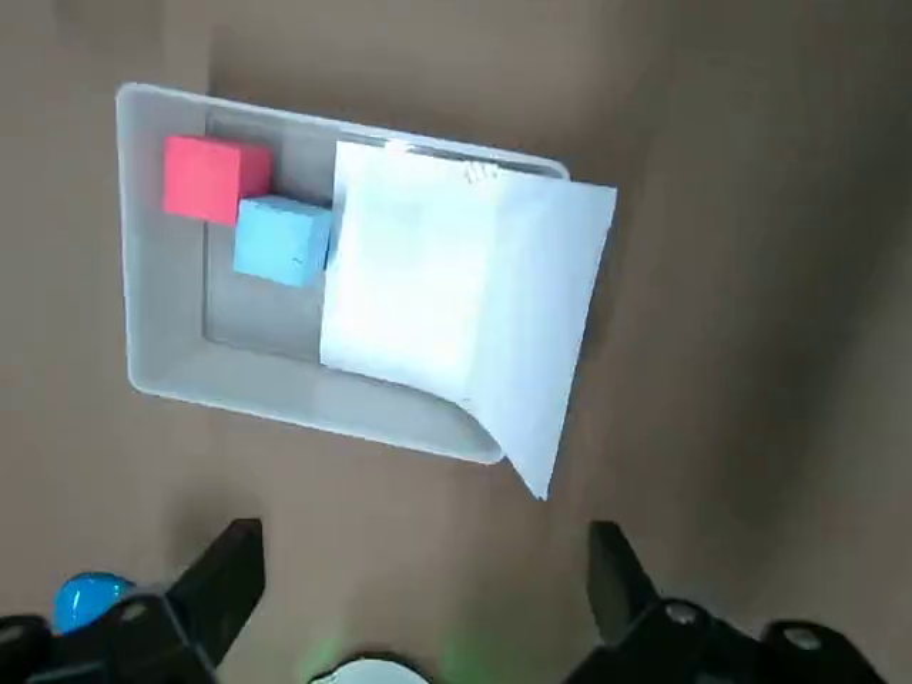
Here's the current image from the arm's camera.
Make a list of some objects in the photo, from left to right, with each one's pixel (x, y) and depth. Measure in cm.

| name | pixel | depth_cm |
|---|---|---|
| red cube | [205, 178] | 43.5 |
| blue cube | [281, 240] | 44.7 |
| white paper sheet | [468, 285] | 50.3 |

